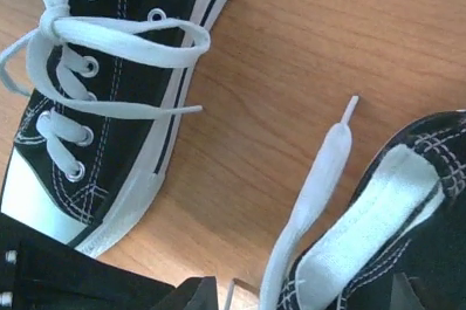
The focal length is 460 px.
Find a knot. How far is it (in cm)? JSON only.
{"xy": [56, 12], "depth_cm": 18.9}
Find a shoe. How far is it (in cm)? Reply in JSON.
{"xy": [135, 2], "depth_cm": 20.4}
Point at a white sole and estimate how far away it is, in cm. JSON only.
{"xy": [145, 179], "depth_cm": 22.6}
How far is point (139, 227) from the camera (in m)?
0.25
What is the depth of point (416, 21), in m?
0.19
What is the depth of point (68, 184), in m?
0.22
